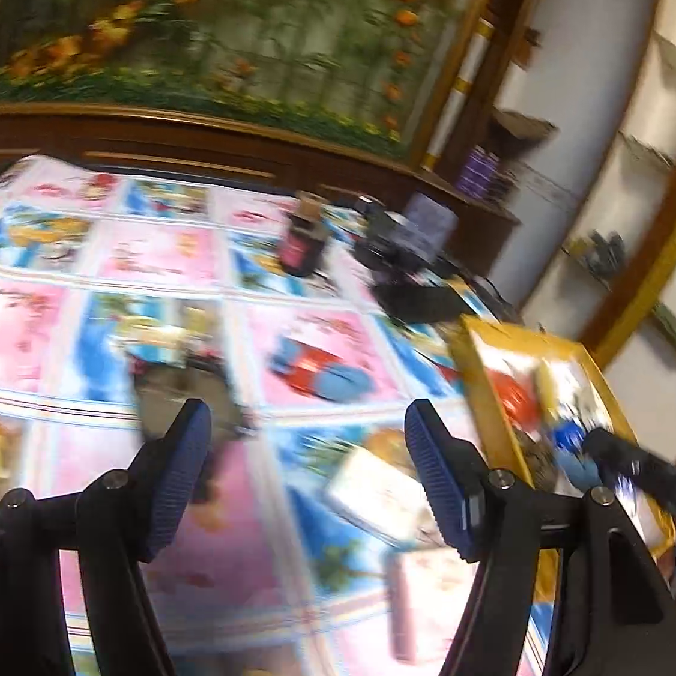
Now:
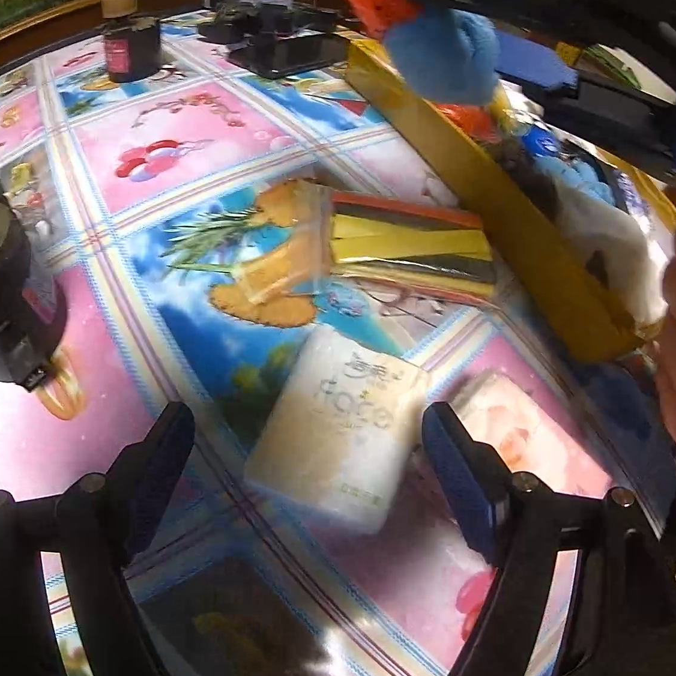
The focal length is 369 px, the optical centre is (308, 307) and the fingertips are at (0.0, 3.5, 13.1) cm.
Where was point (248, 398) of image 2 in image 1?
[330, 564]
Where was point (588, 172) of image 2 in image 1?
[592, 470]
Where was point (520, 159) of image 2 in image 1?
[542, 458]
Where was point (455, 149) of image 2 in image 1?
[500, 435]
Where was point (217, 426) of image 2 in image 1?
[309, 574]
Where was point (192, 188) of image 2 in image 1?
[327, 412]
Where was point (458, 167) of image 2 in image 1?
[496, 449]
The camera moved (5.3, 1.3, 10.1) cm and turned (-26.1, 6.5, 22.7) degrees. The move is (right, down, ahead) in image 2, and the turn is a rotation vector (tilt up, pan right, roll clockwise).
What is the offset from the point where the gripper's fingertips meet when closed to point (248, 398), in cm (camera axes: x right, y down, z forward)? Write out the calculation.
Match in image 1: (330, 564)
Lens distortion: too large to triangulate
Estimated depth ≈ 13.7 cm
Right of the camera = (x − centre x) × depth / focal length = (248 − 308) × 13.7 / 369 = -2.2 cm
Down from the camera = (y − centre y) × depth / focal length = (398 − 307) × 13.7 / 369 = 3.4 cm
From the fingertips = (right, down, depth) − fingertips = (-2.2, 3.4, 13.7) − (0.0, 3.5, 13.1) = (-2.2, -0.1, 0.6) cm
Between the fingers? maybe
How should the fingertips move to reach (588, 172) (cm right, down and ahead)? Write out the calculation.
Match in image 1: (592, 470)
Lens distortion: too large to triangulate
Estimated depth ≈ 19.2 cm
Right of the camera ≈ 19.8 cm
Down from the camera ≈ -9.5 cm
From the fingertips = (right, down, depth) − fingertips = (19.8, -9.5, 19.2) − (0.0, 3.5, 13.1) = (19.8, -13.0, 6.1) cm
Between the fingers? no
